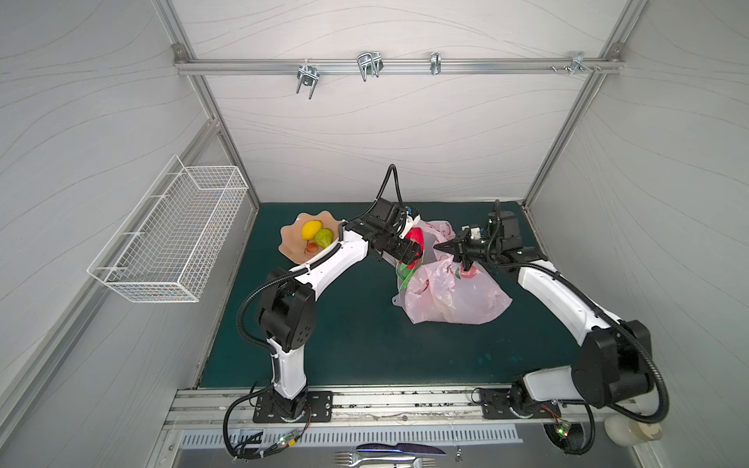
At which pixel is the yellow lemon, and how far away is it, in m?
(308, 231), 1.084 m
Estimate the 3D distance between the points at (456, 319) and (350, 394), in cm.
36.0
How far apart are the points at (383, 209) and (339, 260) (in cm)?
20.0
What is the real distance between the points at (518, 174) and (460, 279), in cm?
63.6
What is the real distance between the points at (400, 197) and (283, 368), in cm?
50.1
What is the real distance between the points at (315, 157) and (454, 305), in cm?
73.3
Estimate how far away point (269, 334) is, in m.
0.523
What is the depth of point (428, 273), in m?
0.763
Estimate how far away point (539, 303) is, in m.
0.565
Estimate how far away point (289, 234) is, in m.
1.088
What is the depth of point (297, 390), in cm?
63.4
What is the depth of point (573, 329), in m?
0.490
